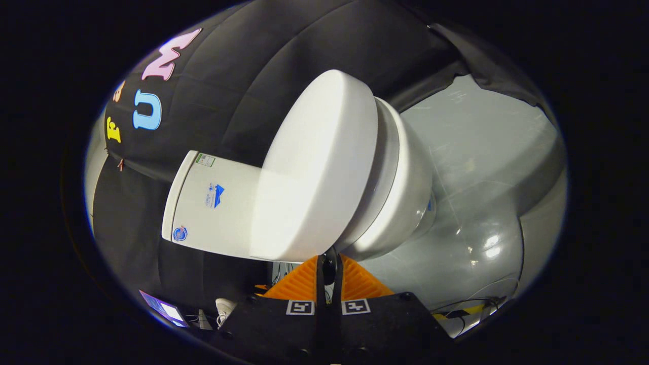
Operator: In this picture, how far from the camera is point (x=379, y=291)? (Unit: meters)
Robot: roughly 0.080 meters
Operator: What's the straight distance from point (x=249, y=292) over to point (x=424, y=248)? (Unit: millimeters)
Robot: roughly 1312 millimeters
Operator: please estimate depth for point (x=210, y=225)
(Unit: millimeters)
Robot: roughly 375 millimeters
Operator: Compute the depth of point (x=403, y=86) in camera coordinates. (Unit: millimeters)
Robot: roughly 483 millimeters
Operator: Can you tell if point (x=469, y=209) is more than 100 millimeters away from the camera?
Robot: yes
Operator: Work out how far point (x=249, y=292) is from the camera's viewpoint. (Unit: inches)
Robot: roughly 37.5 inches
